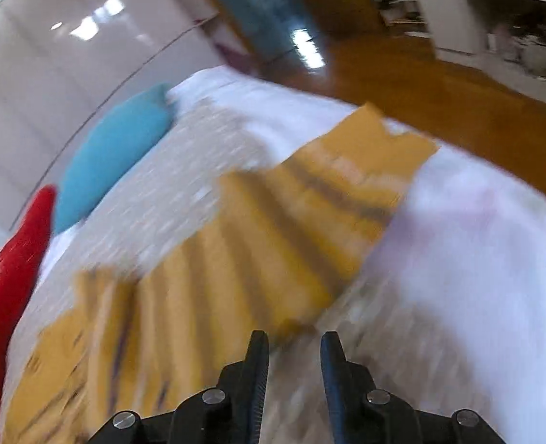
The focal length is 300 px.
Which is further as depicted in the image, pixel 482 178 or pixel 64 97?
pixel 64 97

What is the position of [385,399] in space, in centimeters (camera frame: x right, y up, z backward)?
(3.0, -4.7, -6.5)

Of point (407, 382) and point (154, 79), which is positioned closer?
point (407, 382)

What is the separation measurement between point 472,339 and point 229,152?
29.9 cm

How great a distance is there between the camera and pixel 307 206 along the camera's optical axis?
188mm

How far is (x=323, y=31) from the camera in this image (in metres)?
2.527

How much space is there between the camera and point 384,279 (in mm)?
144

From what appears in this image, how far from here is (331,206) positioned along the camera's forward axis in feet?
0.596

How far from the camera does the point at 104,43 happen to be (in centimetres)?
149.5

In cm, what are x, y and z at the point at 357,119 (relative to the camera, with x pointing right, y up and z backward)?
(6.7, 8.5, -22.5)

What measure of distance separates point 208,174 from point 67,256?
16.73 inches

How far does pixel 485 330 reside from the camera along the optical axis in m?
0.102

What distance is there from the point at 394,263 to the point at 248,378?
10.0cm

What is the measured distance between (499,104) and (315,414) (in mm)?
1267

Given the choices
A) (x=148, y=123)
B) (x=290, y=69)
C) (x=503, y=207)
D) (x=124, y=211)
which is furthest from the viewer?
(x=290, y=69)

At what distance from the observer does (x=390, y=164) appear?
0.186m

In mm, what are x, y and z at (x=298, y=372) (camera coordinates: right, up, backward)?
(12, -75, -134)

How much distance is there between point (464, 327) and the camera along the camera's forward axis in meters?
0.108

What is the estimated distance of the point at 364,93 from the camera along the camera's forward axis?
136.2 centimetres

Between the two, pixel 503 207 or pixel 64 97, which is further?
pixel 64 97

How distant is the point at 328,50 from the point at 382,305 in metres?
2.507

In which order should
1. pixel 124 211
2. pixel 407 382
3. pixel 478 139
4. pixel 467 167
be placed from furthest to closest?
1. pixel 478 139
2. pixel 124 211
3. pixel 467 167
4. pixel 407 382

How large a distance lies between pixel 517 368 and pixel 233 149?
1.061ft
